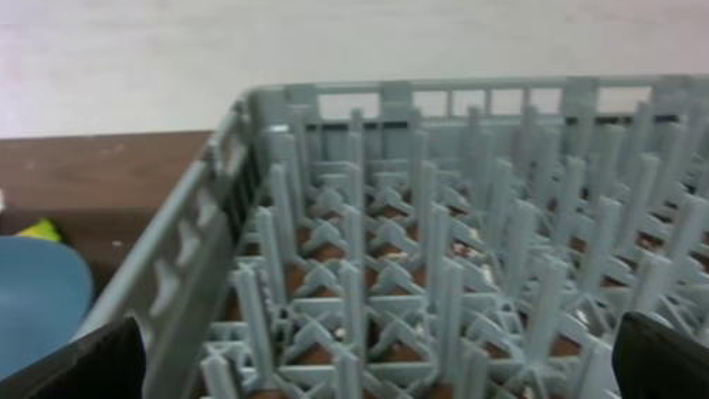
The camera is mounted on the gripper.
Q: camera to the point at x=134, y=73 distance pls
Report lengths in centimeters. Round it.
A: 59 cm from the camera.
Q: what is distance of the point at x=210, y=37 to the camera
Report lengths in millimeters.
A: Estimated at 563 mm.
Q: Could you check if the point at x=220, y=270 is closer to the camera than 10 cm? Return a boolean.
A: False
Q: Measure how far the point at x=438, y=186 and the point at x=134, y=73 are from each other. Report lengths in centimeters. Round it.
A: Around 41 cm, point to point.
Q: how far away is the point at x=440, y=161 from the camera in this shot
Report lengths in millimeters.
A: 473 mm.
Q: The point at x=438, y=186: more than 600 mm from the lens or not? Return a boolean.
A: False
